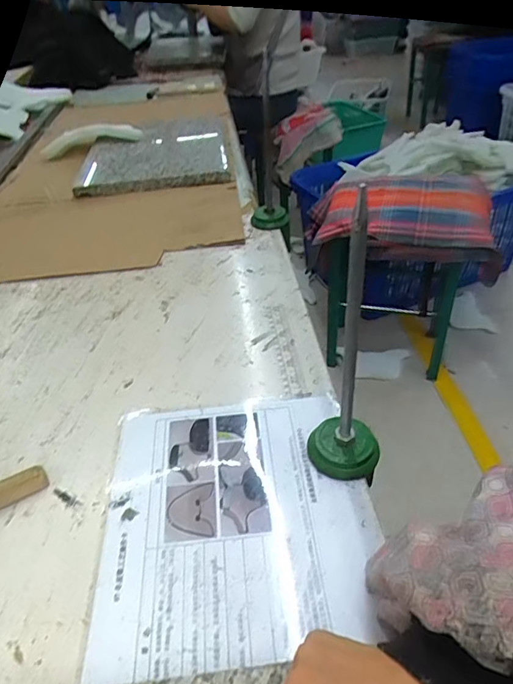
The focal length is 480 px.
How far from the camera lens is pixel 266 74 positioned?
1840 millimetres

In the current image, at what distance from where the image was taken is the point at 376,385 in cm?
137.0

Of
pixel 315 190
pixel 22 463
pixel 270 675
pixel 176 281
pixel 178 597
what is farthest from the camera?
pixel 315 190

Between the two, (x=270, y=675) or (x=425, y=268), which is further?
(x=425, y=268)

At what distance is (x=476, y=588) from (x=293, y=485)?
0.589ft

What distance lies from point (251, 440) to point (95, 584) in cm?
16.8

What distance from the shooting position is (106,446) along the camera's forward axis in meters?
0.444

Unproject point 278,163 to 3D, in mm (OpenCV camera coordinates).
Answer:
(91, -728, 1960)

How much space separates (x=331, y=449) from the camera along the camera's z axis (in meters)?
0.406

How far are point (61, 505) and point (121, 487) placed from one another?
0.050m

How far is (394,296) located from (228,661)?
1.442 meters

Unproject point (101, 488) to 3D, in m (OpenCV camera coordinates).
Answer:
(-0.133, 0.126, 0.411)

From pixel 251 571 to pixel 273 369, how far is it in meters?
0.217

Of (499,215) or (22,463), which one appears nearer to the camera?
(22,463)

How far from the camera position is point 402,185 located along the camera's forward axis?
51.21 inches

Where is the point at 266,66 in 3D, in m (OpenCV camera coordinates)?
(0.038, -1.045, 1.816)

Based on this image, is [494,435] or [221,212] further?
[494,435]

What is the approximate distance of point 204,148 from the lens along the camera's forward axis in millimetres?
995

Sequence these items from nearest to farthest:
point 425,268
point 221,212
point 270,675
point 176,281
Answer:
point 270,675, point 176,281, point 221,212, point 425,268

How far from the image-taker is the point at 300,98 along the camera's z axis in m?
1.942

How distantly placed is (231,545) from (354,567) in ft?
0.304

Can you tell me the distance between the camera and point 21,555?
370 millimetres

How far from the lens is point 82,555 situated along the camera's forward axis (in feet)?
1.207
